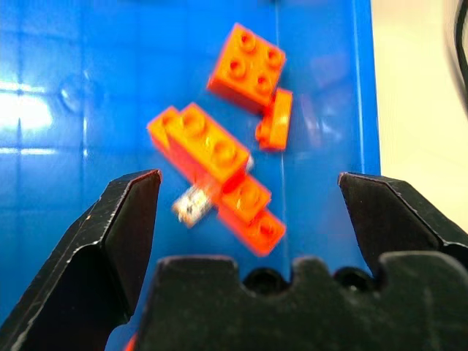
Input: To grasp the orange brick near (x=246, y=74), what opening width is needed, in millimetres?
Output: 32 millimetres
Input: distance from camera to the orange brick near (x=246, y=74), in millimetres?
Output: 143 millimetres
